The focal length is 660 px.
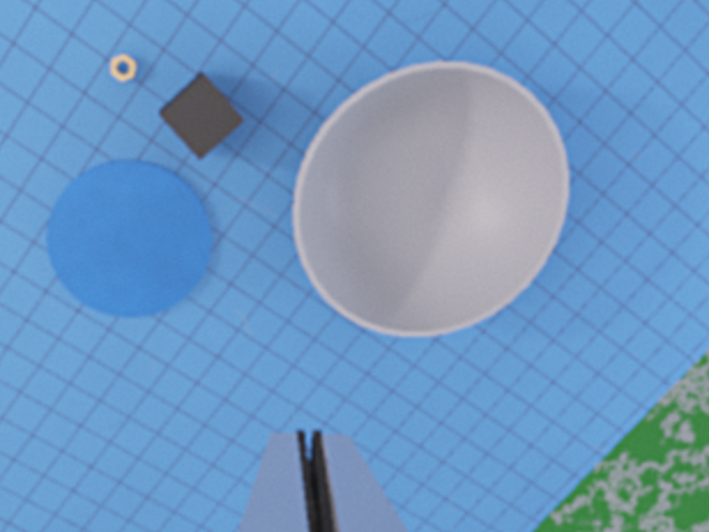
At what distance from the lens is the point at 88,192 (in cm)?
37.4

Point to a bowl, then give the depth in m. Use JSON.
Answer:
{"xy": [431, 199], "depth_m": 0.437}

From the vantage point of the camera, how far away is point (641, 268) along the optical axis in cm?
50.1

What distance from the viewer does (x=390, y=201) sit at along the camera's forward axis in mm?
430

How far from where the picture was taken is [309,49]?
0.389 m

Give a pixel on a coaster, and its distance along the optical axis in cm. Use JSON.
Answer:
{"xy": [130, 238], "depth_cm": 39.0}

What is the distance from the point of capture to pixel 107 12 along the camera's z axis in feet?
1.146

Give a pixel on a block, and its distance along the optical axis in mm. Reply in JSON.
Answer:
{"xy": [201, 116], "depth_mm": 351}

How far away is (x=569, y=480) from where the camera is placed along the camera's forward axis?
0.549m

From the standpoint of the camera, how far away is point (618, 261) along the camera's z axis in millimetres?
495

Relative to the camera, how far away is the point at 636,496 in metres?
1.651

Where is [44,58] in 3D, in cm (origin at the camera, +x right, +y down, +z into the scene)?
(-17.6, -11.9, 34.7)
